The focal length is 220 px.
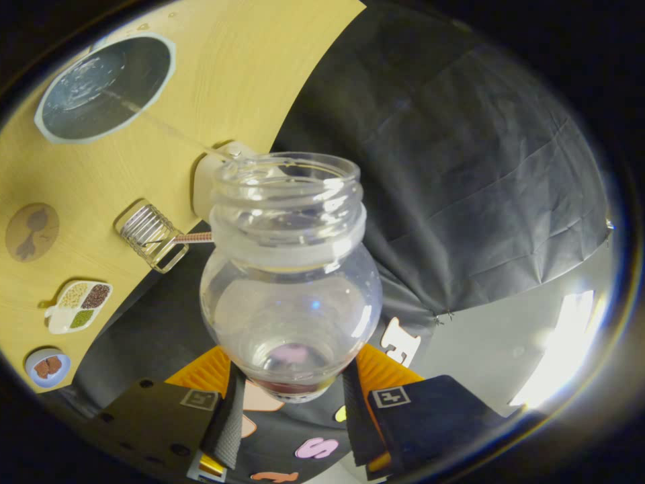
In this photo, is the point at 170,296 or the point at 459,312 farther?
the point at 459,312

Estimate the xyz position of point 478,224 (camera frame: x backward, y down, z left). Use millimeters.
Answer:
(-738, -90, -647)

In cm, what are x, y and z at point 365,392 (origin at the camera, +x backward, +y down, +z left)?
(-7.1, 7.1, -2.1)

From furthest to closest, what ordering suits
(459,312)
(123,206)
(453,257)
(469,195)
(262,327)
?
1. (459,312)
2. (453,257)
3. (469,195)
4. (123,206)
5. (262,327)

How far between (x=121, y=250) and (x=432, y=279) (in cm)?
115.8

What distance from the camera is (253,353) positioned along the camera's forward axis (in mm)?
66

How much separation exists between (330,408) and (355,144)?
43.89 inches

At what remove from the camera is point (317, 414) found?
56.5 centimetres

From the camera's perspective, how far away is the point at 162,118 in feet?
0.611

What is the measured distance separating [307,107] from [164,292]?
0.863 meters

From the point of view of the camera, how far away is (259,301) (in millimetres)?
66

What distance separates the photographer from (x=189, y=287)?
0.574 metres

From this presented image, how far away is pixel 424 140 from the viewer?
2.012 feet

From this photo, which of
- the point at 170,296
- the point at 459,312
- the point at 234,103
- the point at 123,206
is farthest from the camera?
the point at 459,312

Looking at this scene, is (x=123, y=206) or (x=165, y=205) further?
(x=165, y=205)

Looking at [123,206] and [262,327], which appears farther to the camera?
[123,206]

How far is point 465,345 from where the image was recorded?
1.070m

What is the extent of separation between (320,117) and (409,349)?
1.211 meters

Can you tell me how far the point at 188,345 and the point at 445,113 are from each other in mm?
1163

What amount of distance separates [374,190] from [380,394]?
820 mm

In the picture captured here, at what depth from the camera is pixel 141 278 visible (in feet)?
1.191

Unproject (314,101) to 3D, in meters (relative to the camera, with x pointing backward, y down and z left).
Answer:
(-0.635, -0.574, 0.008)

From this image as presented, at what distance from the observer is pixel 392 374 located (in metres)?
0.082
